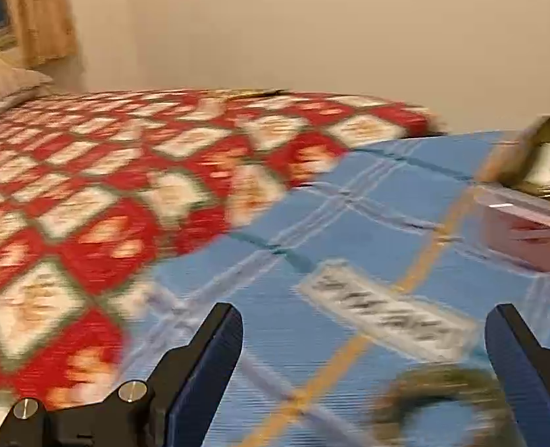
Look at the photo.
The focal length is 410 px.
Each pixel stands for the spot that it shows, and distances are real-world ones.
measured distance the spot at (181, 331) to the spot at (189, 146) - 30.3 centimetres
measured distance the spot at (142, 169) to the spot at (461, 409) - 38.1 centimetres
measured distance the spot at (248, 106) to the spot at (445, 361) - 48.7 centimetres
